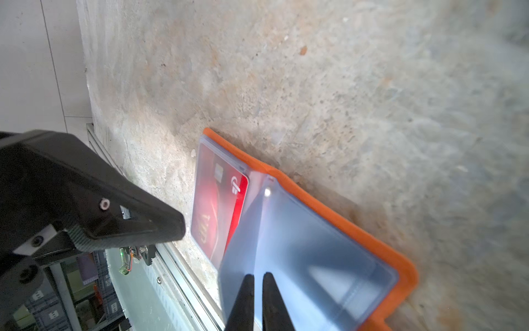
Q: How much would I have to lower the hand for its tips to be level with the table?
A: 3.1 cm
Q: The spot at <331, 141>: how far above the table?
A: 0.0 cm
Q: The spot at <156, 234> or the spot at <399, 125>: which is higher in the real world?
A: the spot at <156, 234>
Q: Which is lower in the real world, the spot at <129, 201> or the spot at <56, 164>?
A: the spot at <129, 201>
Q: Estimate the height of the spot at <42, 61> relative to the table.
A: 5.5 cm
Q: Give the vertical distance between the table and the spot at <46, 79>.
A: 5.5 cm
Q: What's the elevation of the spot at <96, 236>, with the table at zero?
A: 7.8 cm
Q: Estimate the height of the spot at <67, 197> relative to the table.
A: 8.5 cm
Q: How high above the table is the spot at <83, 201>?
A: 7.9 cm
